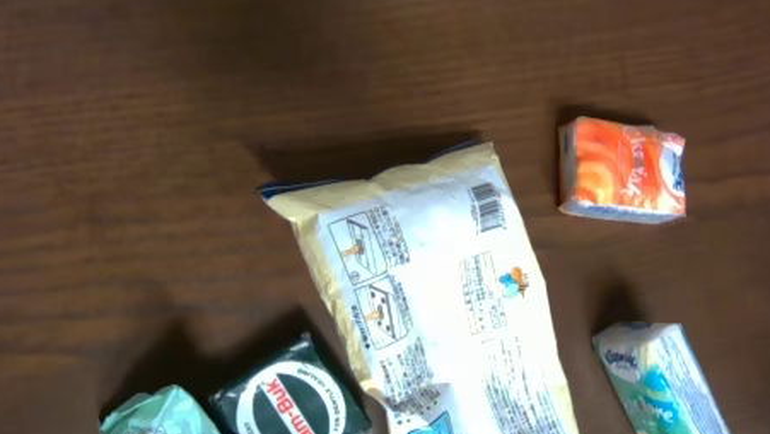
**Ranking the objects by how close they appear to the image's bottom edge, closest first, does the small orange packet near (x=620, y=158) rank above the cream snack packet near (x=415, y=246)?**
no

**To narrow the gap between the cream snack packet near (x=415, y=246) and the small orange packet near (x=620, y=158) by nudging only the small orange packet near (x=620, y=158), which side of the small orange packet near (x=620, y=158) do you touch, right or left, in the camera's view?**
right

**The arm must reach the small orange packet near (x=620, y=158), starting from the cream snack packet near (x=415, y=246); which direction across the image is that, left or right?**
right

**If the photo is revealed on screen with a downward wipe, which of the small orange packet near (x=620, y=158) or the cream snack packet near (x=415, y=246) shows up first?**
the small orange packet

